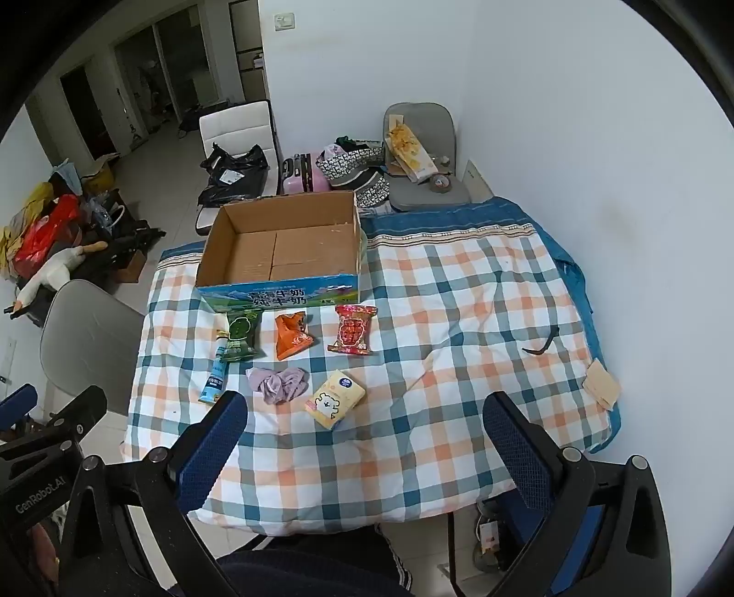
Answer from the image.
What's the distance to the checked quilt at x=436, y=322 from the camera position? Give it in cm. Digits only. 56.1
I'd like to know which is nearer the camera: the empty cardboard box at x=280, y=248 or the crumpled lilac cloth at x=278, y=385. crumpled lilac cloth
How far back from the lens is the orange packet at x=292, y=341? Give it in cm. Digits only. 52.7
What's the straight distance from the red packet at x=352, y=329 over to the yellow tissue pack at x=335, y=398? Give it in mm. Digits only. 137
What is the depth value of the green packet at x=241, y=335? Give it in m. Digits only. 0.520
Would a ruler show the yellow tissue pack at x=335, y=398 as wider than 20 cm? no
